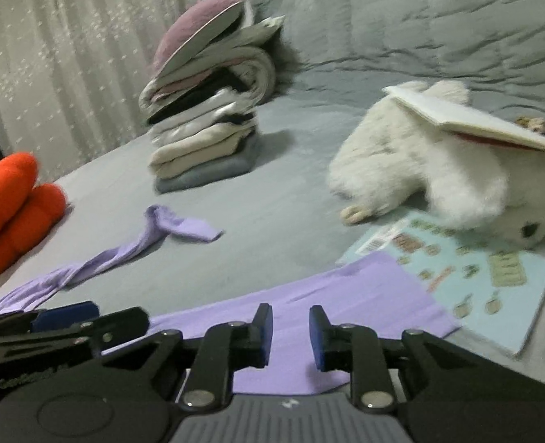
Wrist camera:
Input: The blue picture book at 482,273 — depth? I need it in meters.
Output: Looking through the camera, the blue picture book at 482,273 is about 0.184 meters away.
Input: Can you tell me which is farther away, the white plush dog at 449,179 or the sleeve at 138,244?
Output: Between the white plush dog at 449,179 and the sleeve at 138,244, the more distant from the lens is the sleeve.
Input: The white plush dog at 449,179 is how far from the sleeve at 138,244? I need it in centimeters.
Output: A string stretched from the sleeve at 138,244 to the white plush dog at 449,179 would measure 36.8 centimeters.
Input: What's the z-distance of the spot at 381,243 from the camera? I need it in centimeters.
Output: The camera sees the spot at 381,243 at a depth of 25.2 centimeters.
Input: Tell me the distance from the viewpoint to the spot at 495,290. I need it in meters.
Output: The camera is separated from the spot at 495,290 by 0.168 meters.
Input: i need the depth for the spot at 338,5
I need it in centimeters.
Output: The range from the camera to the spot at 338,5 is 65.0 centimeters.
